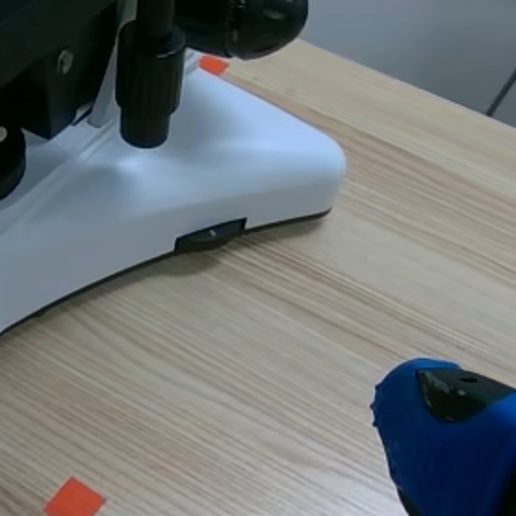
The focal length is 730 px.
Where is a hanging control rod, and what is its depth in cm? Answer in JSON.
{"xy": [156, 65], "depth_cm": 27.9}
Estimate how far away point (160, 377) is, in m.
0.35
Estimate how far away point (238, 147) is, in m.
0.38
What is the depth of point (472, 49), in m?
1.31
